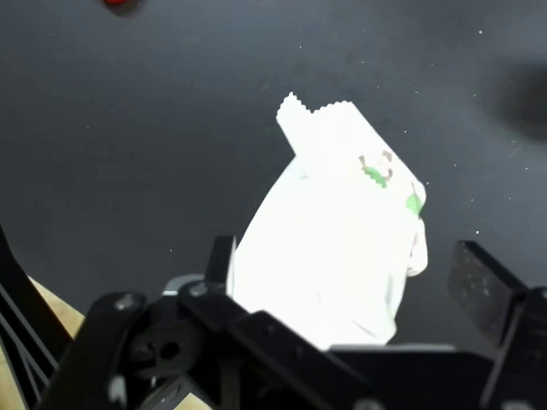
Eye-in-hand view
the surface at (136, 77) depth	46 cm
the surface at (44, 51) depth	47 cm
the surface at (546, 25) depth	40 cm
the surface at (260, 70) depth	44 cm
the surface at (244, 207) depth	46 cm
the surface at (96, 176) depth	48 cm
